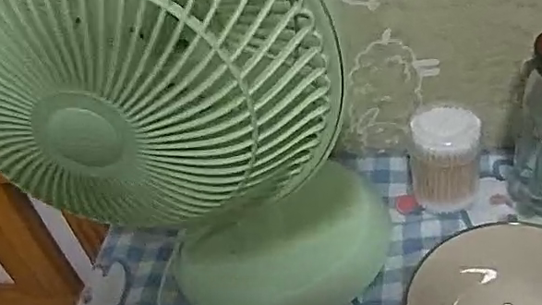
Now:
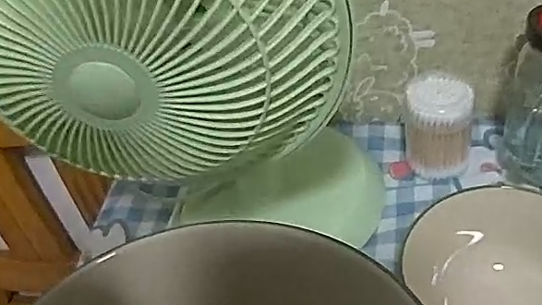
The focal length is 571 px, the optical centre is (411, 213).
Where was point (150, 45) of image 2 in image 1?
[127, 89]
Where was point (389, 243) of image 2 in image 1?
[395, 283]
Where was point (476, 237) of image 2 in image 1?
[486, 275]
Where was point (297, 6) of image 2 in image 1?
[284, 42]
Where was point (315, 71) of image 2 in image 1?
[305, 112]
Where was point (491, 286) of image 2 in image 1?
out of view
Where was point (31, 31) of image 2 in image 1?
[7, 76]
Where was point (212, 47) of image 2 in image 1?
[193, 90]
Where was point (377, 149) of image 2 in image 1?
[382, 182]
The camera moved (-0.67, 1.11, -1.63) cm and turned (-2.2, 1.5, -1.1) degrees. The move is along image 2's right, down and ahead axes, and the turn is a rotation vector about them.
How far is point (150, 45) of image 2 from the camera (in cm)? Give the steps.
Same point in image 1: (127, 89)
Lens distortion: too large to triangulate
Depth by eye ≈ 20.4 cm
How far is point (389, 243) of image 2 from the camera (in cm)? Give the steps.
Same point in image 1: (395, 283)
Lens distortion: small
With the camera's turn undone = (395, 283) rotated by (2.2, -1.5, 1.1) degrees = (379, 260)
Shift in y = 260 - 243 = 17 px
Pixels from centre = 260 - 213 = 47 px
Depth = (focal length × move down - pixels from centre × move ahead) / shift = (571 × 1.11 - 47 × (-1.63)) / 17 = (633.81 - (-76.61)) / 17 = 710.42 / 17 = 41.8 cm
